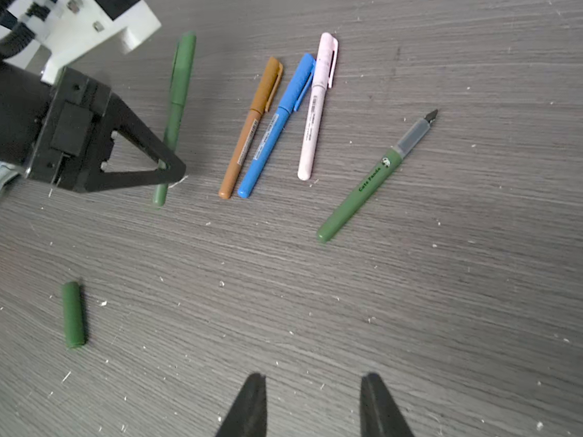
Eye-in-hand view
Along the approach direction, how far is the uncapped green pen past the fingertips in cm? -> The fingertips would draw level with the uncapped green pen after a forward move of 16.3 cm.
Sideways move to line up with the uncapped green pen, please. In cm, please. -> The side-to-side move that centers the gripper on the uncapped green pen is 3.6 cm right.
